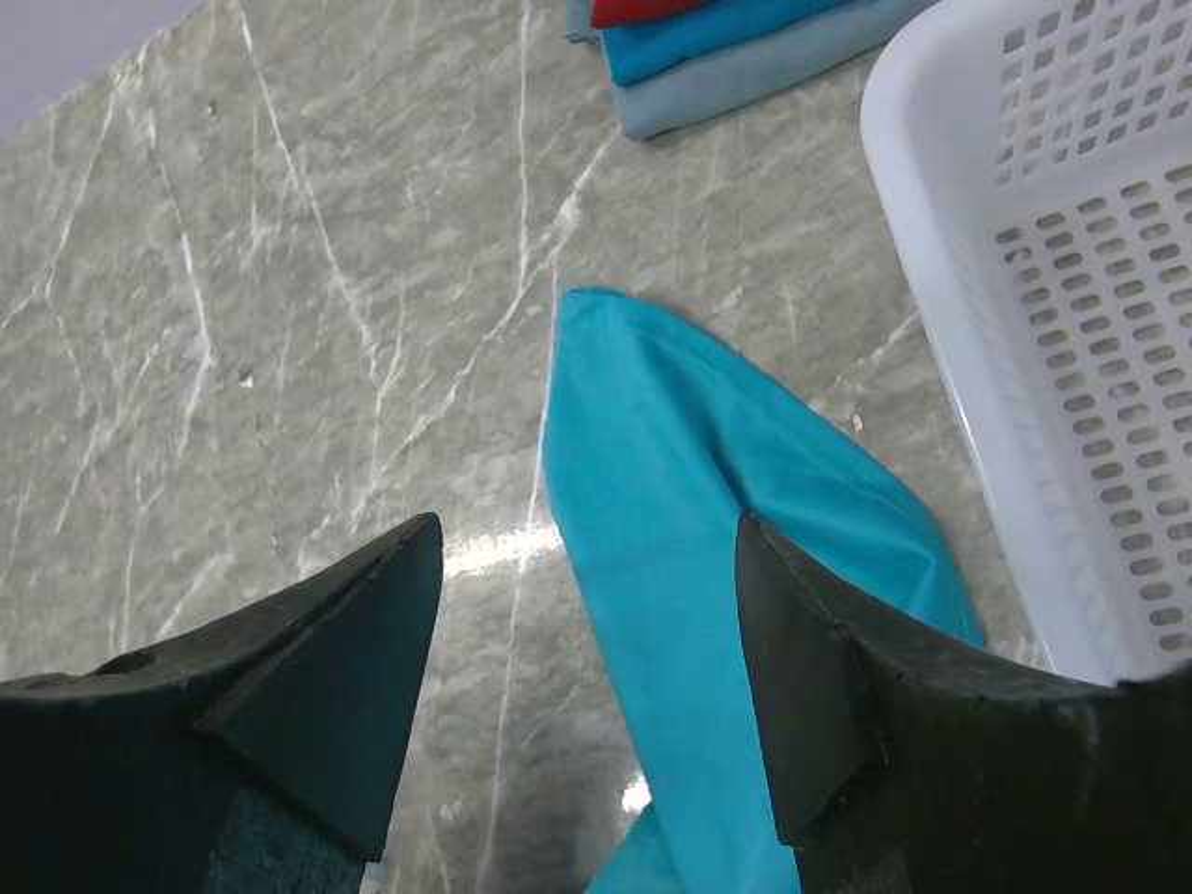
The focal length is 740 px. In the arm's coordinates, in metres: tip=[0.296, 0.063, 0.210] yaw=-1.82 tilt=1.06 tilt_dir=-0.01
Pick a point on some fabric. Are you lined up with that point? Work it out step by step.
Fabric: at (673, 436)
Where the gripper would land if lowered straight down: (770, 540)
Gap right in the picture ~ -0.042 m
Gap up in the picture ~ 0.047 m
Picture right, in the arm's axes = (cos(yaw), sin(yaw)) = (cos(-1.82), sin(-1.82)) = (-0.247, -0.969)
Picture up, in the arm's axes = (-sin(yaw), cos(yaw)) = (0.969, -0.247)
Move = gap right * picture right + gap up * picture up = -0.042 * (-0.247, -0.969) + 0.047 * (0.969, -0.247) = (0.056, 0.029) m
New position = tip + move = (0.296, 0.063) + (0.056, 0.029) = (0.352, 0.092) m
Length of the move = sqrt(0.056**2 + 0.029**2) = 0.063 m
Lined up (within 0.02 m)? 0.063 >= 0.02, so no
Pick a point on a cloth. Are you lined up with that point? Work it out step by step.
Cloth: at (639, 51)
Where the gripper would land if lowered straight down: (770, 540)
Gap right in the picture ~ -0.047 m
Gap up in the picture ~ 0.223 m
Picture right, in the arm's axes = (cos(yaw), sin(yaw)) = (cos(-1.82), sin(-1.82)) = (-0.247, -0.969)
Picture up, in the arm's axes = (-sin(yaw), cos(yaw)) = (0.969, -0.247)
Move = gap right * picture right + gap up * picture up = -0.047 * (-0.247, -0.969) + 0.223 * (0.969, -0.247) = (0.228, -0.010) m
New position = tip + move = (0.296, 0.063) + (0.228, -0.010) = (0.524, 0.053) m
Length of the move = sqrt(0.228**2 + (-0.010)**2) = 0.228 m
Lined up (within 0.02 m)? 0.228 >= 0.02, so no
